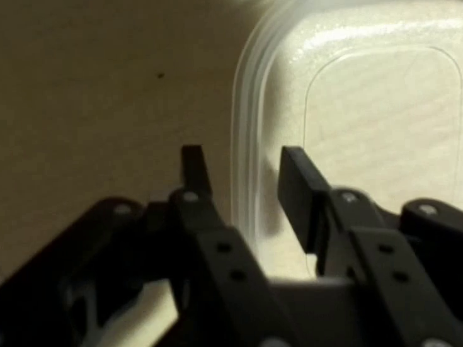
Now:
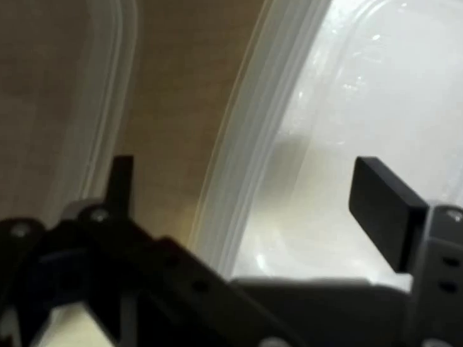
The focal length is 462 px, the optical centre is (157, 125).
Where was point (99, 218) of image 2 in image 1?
on the gripper
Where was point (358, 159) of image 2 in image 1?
on the gripper
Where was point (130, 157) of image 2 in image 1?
on the gripper
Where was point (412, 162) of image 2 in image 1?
out of view
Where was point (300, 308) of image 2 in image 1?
on the gripper
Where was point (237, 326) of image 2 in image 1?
on the gripper
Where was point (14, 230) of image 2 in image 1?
on the gripper
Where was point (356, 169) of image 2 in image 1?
on the gripper
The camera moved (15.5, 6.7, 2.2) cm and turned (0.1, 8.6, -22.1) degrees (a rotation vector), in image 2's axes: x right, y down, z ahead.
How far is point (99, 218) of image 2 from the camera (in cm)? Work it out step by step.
Match in image 1: it moves with the camera, so can't triangulate
Depth ≈ 11.7 cm
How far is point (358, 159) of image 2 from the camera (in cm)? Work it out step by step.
Match in image 1: it moves with the camera, so can't triangulate
Depth ≈ 15.8 cm
